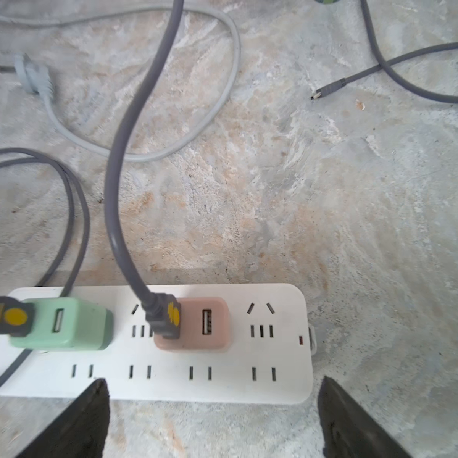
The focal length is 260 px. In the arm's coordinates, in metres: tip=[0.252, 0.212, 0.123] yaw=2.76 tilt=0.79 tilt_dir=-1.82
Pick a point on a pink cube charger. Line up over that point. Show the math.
Pink cube charger: at (204, 322)
Spot straight below the gripper: (228, 363)
Offset right in the image ≈ -0.010 m
Offset up in the image ≈ 0.024 m
Image right, in the arm's axes = (cos(yaw), sin(yaw)) = (cos(2.76), sin(2.76)) = (-0.928, 0.372)
Image up, in the arm's axes = (-sin(yaw), cos(yaw)) = (-0.372, -0.928)
Move = offset right × image right + offset up × image up = -0.010 × (-0.928, 0.372) + 0.024 × (-0.372, -0.928) = (0.000, -0.026) m
New position = tip + move = (0.252, 0.212) + (0.000, -0.026) = (0.252, 0.186) m
Distance to move = √(0.000² + (-0.026)²) = 0.026 m
Lined up before moving (within 0.02 m)? 0.026 ≥ 0.02, so no
